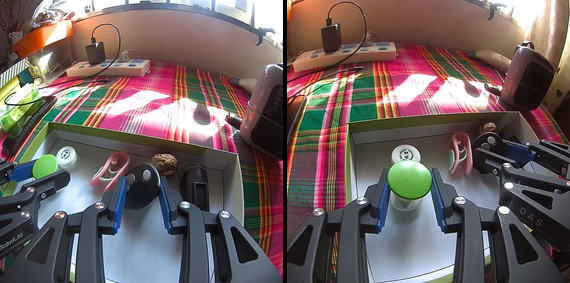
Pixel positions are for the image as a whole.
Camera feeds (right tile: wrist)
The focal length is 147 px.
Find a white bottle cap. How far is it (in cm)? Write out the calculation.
Location: (406, 154)
Edges: (391, 154), (419, 152)
Size in the image = √((419 - 391)² + (154 - 152)²) = 28 px
Actual size ≈ 2.6 cm
Depth = focal length · actual size / size in the image = 147 · 2.6 / 28 = 13.7 cm
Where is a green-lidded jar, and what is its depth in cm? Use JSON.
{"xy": [409, 179], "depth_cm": 10.2}
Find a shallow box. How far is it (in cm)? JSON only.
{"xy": [424, 121], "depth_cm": 15.3}
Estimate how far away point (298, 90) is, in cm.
20.9
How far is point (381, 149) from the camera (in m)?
0.156
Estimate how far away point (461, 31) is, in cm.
39.3
